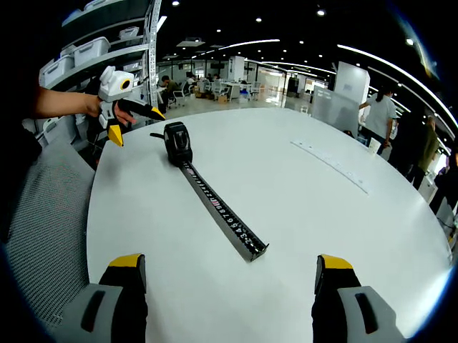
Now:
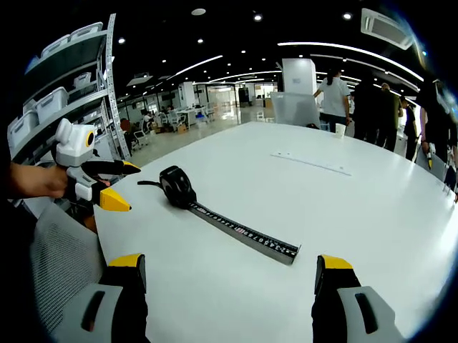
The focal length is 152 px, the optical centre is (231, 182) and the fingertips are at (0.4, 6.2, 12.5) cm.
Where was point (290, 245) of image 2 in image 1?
[258, 239]
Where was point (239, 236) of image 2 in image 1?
[211, 208]
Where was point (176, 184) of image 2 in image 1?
[174, 139]
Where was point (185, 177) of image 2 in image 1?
[185, 135]
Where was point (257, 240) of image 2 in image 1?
[226, 219]
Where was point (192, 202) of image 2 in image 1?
[186, 162]
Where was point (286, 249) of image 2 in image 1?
[252, 241]
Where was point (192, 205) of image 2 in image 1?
[184, 164]
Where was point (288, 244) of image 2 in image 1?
[256, 237]
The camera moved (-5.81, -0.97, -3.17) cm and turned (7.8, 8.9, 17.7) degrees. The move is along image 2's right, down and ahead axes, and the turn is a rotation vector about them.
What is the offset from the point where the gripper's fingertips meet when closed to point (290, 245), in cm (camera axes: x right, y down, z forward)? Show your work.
Match in image 1: (258, 239)
Lens distortion: too large to triangulate
Depth by eye: about 20.1 cm
Right of the camera: about 9.0 cm
Down from the camera: about 9.4 cm
Offset = (right, down, depth) - fingertips = (9.0, 9.4, 20.1) - (0.4, 6.2, 12.5) = (8.6, 3.2, 7.6) cm
Would the fingertips close on that exact spot? no
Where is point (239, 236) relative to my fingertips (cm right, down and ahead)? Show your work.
Match in image 1: (211, 208)
Lens distortion: small
With the camera's turn undone = (211, 208) rotated by (-7.8, -8.9, -17.7) degrees = (198, 240)
Parallax in x = 198 - 239 = -41 px
Pixels from centre = 198 - 231 = -33 px
Depth = (focal length * move right - pixels from centre * move ahead) / parallax = (152 * (-5.81) - (-33) * (-3.17)) / (-41) = (-883.12 - 104.61) / (-41) = -987.73 / (-41) = 24.1 cm
Right of the camera: about 1.4 cm
Down from the camera: about 8.9 cm
Offset = (right, down, depth) - fingertips = (1.4, 8.9, 24.1) - (0.4, 6.2, 12.5) = (1.0, 2.7, 11.6) cm
Would the fingertips close on that exact spot? no
